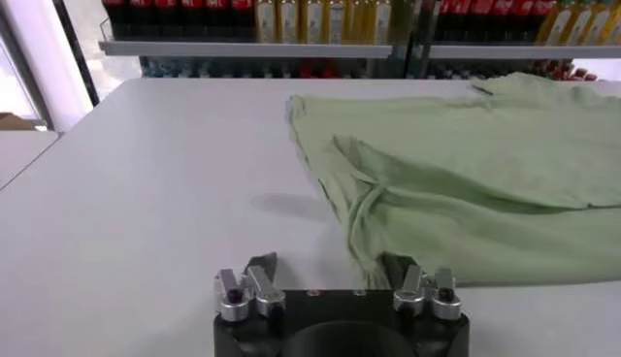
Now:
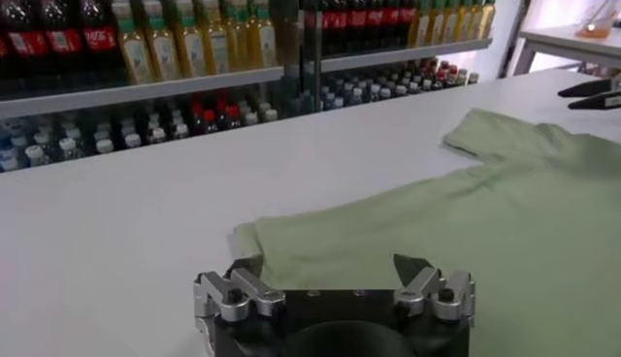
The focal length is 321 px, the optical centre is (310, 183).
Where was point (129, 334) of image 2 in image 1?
[217, 178]
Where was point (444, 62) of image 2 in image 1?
[582, 70]
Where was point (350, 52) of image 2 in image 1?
[466, 42]
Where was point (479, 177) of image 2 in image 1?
[553, 154]
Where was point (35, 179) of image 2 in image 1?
[178, 85]
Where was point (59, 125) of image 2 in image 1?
[197, 70]
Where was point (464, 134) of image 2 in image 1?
[556, 119]
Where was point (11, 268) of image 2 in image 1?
[156, 128]
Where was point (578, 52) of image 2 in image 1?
out of view
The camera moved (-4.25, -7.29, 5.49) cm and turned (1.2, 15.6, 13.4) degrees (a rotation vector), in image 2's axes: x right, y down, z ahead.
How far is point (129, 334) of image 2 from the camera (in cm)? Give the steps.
In image 1: (217, 178)
Lens distortion: small
Without the rotation = (217, 178) rotated by (-1.2, -15.6, -13.4) degrees = (115, 220)
Parallax in y = 220 - 334 = -114 px
Pixels from centre = 220 - 183 = 37 px
Depth = (focal length * move down - pixels from centre * move ahead) / parallax = (321 * (-7.29) - 37 * 5.49) / (-114) = (-2340.09 - 203.13) / (-114) = -2543.22 / (-114) = 22.3 cm
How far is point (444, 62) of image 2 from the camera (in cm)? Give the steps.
In image 1: (582, 70)
Lens distortion: small
Without the rotation = (582, 70) rotated by (-1.2, -15.6, -13.4) degrees = (431, 53)
Parallax in x = 431 - 444 = -13 px
Pixels from centre = 431 - 310 = 121 px
Depth = (focal length * move right - pixels from centre * move ahead) / parallax = (321 * (-4.25) - 121 * 5.49) / (-13) = (-1364.25 - 664.29) / (-13) = -2028.54 / (-13) = 156.0 cm
